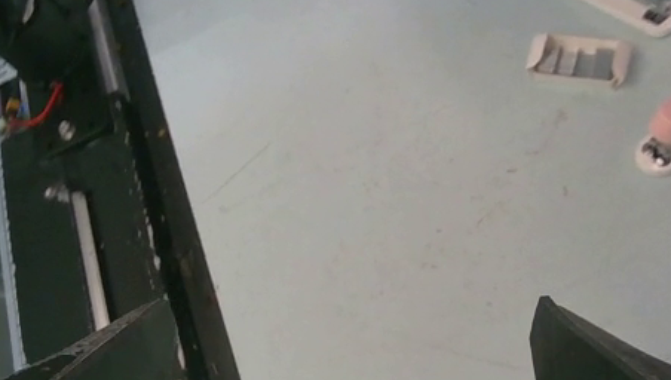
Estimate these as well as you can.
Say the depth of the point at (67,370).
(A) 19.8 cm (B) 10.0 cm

(B)

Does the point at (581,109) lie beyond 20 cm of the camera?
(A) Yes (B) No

(A)

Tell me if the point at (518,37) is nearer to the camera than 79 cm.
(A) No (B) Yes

(B)

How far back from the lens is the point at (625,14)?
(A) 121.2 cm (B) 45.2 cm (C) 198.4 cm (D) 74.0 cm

(B)

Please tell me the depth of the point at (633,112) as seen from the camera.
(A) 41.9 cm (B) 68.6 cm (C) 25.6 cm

(A)

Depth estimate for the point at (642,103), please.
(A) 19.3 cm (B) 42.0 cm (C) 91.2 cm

(B)

